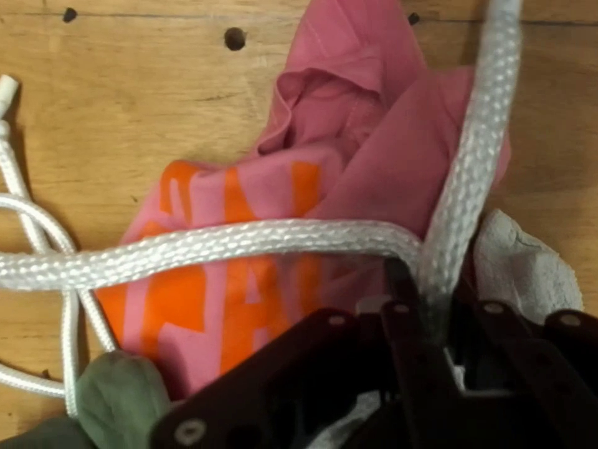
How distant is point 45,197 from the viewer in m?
0.215

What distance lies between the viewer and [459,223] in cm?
14.5

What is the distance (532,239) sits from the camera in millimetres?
180

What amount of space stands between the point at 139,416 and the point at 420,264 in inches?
4.97

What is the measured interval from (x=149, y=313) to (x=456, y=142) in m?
0.138

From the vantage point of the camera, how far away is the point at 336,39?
17.7 cm

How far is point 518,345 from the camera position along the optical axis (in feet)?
0.323

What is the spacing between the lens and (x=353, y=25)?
0.178 meters

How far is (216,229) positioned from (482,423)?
0.114 m

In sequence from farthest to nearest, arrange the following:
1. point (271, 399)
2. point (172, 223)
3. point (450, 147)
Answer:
point (172, 223), point (450, 147), point (271, 399)

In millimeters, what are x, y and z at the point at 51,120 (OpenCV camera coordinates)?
(-107, -45, 210)

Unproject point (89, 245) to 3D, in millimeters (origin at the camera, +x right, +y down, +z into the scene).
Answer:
(-95, 10, 218)

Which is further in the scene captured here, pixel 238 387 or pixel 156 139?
pixel 156 139

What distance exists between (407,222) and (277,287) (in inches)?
2.10

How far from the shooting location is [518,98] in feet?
0.645

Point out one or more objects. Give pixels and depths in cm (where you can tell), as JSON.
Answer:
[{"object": "thick white cord", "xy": [471, 149]}, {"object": "pink cloth", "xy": [368, 168], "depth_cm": 15.7}]

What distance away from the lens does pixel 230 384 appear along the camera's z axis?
97 millimetres

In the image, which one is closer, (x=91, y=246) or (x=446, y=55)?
(x=446, y=55)
